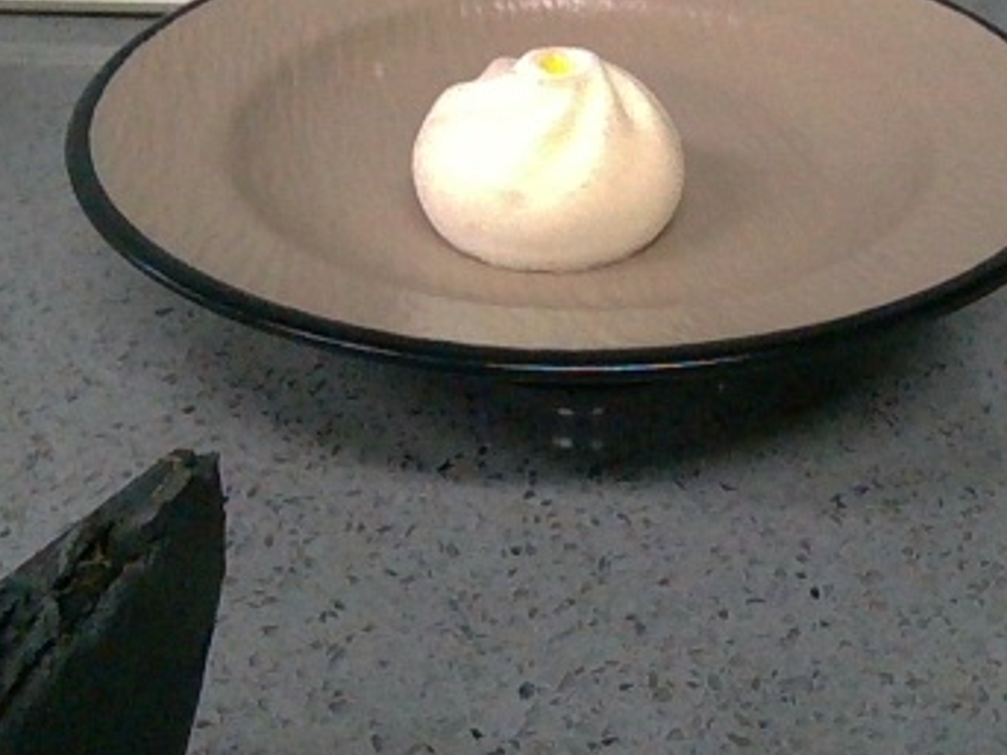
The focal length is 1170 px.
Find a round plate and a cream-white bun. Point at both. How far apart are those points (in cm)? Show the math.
Round plate: pixel (885, 154), depth ≈ 27.8 cm
Cream-white bun: pixel (547, 160), depth ≈ 23.1 cm
Difference across the image ≈ 7.9 cm
Depth difference = 27.8 − 23.1 = 4.7 cm
Total distance = √(difference across the image² + depth difference²) = √(7.9² + 4.7²) = 9.2 cm
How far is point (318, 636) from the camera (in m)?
0.192
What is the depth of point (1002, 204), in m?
0.230
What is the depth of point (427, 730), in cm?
17.7
